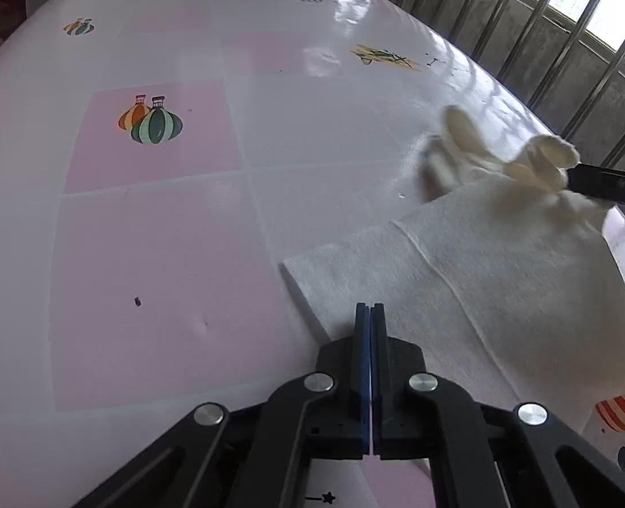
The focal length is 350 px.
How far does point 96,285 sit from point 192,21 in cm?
28.5

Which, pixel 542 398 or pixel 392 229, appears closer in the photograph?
pixel 542 398

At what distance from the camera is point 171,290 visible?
0.405 ft

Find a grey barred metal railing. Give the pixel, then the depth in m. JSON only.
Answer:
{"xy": [621, 21], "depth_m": 0.451}

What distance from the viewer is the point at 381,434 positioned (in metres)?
0.07

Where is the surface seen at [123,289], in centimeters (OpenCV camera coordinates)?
(-7.3, 1.4, 11.9)

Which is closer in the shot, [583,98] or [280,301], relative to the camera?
[280,301]

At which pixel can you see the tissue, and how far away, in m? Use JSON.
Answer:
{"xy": [479, 278], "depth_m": 0.147}

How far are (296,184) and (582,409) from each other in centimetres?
17.8

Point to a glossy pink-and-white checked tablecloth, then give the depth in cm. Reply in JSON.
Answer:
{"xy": [150, 232], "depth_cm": 13.6}

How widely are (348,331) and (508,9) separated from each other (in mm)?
1203

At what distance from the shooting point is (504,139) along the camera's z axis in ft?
0.82

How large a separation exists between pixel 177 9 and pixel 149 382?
1.213ft

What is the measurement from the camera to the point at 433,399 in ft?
0.23

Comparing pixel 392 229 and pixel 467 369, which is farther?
pixel 392 229

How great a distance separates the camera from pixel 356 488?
94 mm

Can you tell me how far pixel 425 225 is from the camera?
16.5 cm

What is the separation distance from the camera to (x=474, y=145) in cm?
21.4

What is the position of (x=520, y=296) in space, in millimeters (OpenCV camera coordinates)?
(94, 21, 139)

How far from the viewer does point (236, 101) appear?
0.20 metres
